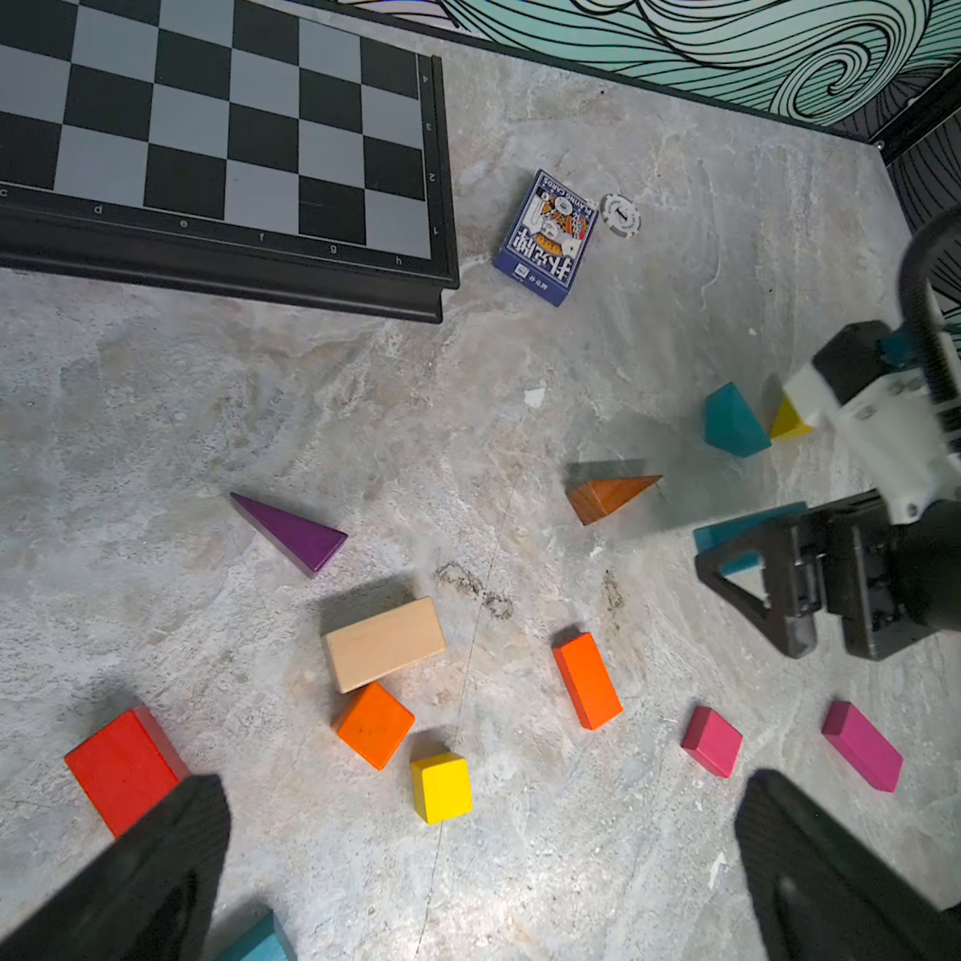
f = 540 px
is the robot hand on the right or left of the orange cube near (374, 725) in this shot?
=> right
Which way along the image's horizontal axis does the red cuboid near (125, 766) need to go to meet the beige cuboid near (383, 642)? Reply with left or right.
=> right
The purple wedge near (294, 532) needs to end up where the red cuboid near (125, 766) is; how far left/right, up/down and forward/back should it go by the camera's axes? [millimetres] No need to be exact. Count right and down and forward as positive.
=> [-55, 90, -49]
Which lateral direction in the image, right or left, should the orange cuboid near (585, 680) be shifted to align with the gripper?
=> left
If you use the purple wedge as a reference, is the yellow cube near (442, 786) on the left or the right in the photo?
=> right
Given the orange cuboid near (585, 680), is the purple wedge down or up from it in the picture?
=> up
